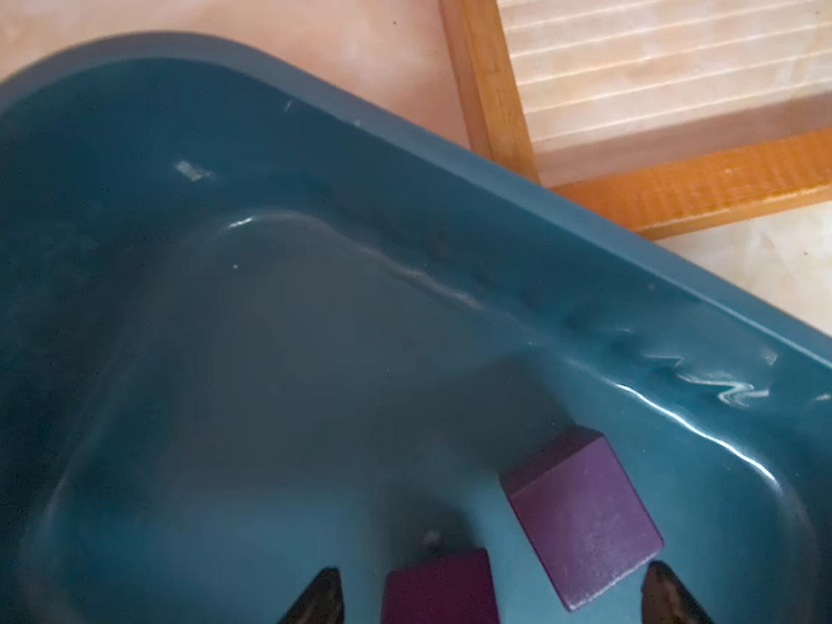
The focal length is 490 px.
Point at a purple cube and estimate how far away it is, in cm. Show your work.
Location: (590, 530)
Edge pixels: (530, 542), (632, 486)
Apparent span = sqrt((632 - 530)**2 + (542 - 486)**2) = 116 px
Real span ~ 2.9 cm
Distance from the camera = focal length * real span / apparent span = 490 * 2.9 / 116 = 12.2 cm
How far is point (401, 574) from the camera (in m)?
0.14
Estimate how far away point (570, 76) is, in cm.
16.9
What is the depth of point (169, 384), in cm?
15.0
